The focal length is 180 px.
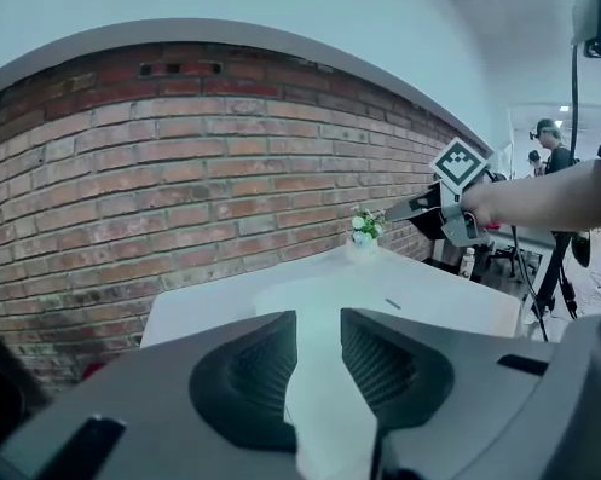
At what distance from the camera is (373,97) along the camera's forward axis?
2.019ft

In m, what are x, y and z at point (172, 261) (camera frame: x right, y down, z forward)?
(-0.365, 0.067, 0.471)

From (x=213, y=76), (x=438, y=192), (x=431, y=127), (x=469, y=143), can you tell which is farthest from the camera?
(x=469, y=143)

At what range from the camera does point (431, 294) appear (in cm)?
39.8

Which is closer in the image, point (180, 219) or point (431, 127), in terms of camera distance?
point (180, 219)

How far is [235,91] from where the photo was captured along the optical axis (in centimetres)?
41.3

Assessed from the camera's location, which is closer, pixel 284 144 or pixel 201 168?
pixel 201 168

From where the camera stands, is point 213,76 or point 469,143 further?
point 469,143

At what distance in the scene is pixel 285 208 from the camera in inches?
23.18

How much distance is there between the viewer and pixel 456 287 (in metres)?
0.399

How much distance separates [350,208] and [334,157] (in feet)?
0.699

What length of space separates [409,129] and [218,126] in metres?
0.916

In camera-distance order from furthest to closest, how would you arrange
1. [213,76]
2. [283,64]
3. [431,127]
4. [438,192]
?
[431,127] → [283,64] → [213,76] → [438,192]

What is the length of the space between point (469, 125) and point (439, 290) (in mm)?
1435

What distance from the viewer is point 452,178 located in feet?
0.674

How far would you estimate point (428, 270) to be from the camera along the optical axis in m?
0.499

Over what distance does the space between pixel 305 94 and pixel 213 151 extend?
0.353m

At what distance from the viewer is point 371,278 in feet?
1.675

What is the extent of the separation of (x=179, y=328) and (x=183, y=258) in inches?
7.77

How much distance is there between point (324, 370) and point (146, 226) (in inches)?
20.88

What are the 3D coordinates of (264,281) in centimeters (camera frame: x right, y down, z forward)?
(-10.9, 12.4, 54.4)

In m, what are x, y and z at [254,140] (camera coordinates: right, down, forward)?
(-0.139, -0.287, 0.484)

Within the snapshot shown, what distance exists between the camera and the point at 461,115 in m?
0.790
